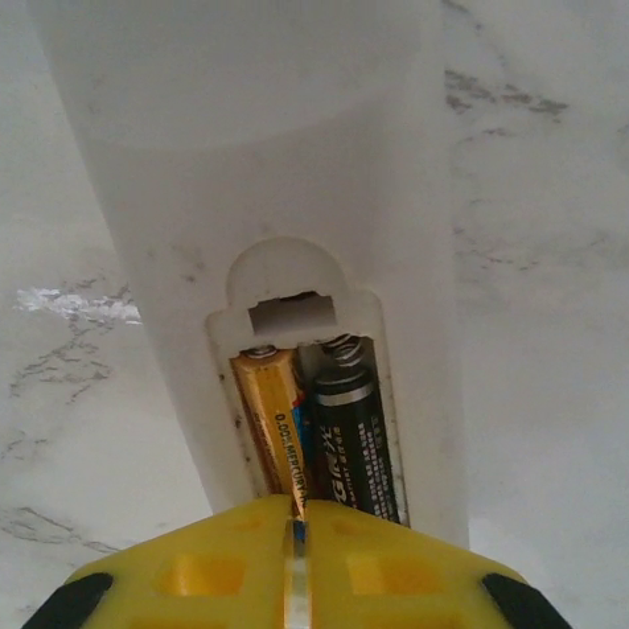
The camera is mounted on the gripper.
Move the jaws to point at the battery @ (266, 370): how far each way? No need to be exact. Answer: Left: 1cm / up: 3cm
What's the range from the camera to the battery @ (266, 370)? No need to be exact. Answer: 8cm
